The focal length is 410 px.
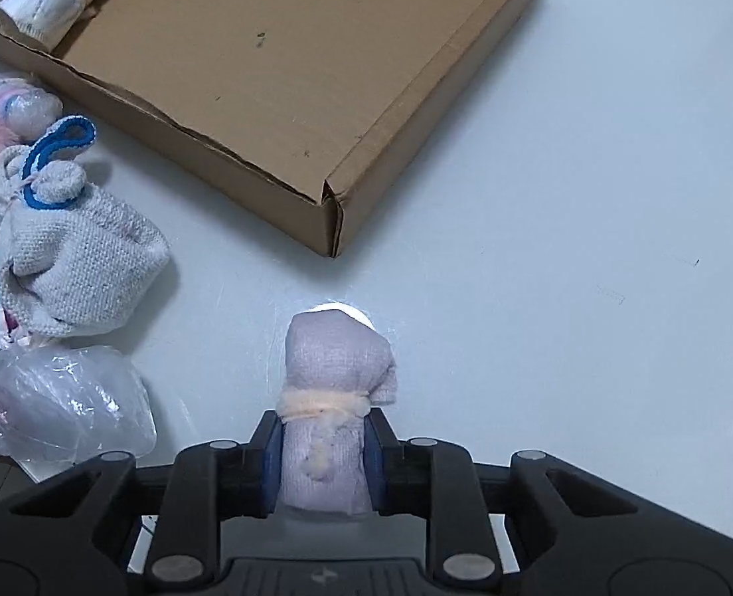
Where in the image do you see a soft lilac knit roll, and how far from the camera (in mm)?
(330,409), 117 mm

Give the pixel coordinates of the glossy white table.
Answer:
(592, 230)

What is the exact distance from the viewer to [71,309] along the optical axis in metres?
0.114

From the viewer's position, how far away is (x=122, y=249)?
0.125m

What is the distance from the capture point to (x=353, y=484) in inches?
4.16

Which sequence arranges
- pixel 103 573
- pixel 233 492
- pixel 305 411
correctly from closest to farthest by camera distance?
pixel 103 573 < pixel 233 492 < pixel 305 411

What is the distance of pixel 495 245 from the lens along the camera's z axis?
0.169m

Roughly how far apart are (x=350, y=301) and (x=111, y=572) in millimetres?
127

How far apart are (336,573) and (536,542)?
0.041m

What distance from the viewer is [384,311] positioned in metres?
0.160

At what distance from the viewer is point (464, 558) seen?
5.4 cm

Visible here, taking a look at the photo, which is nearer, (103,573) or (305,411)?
(103,573)

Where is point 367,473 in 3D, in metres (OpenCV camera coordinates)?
(0.001, 0.048, 0.106)

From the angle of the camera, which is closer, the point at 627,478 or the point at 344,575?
the point at 344,575

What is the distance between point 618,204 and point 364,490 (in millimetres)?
175

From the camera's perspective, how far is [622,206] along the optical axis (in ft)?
0.572

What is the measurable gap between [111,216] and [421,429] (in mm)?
140

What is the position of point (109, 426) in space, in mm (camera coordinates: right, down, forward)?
(-85, 43, 113)

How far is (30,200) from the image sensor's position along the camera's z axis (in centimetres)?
11.2
